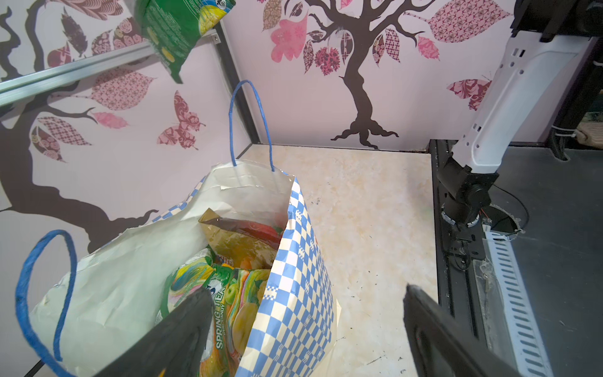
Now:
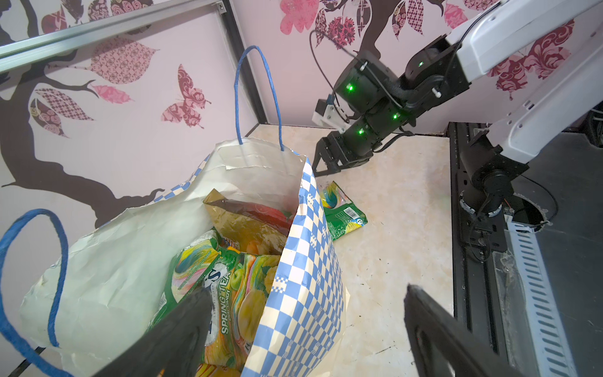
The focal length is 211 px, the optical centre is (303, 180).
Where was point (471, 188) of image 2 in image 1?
[451, 200]
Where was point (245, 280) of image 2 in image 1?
[239, 294]
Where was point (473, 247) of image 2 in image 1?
[455, 256]
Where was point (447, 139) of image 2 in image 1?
[428, 156]
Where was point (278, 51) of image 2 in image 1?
[269, 77]
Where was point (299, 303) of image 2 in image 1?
[288, 309]
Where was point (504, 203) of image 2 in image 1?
[481, 213]
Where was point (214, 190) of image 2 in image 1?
[209, 210]
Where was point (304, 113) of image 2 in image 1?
[293, 134]
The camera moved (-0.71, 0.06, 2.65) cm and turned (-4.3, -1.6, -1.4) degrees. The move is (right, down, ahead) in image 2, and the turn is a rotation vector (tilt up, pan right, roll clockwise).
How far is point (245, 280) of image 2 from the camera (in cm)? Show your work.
Match in image 1: (239, 294)
Lens distortion: small, but non-square pixels can throw off triangulation
Depth by eye ≈ 26.8 cm
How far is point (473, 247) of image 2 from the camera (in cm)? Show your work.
Match in image 1: (455, 256)
Lens distortion: small
Corrected for the turn = (455, 256) rotated by (4.3, 1.6, 1.4) degrees = (459, 244)
Parallax in x = 459 − 473 = -14 px
Pixels from centre = 459 − 303 = 156 px
Depth = (focal length × move right − pixels from centre × move ahead) / parallax = (211 × (-0.71) − 156 × 2.65) / (-14) = (-149.81 − 413.4) / (-14) = -563.21 / (-14) = 40.2 cm
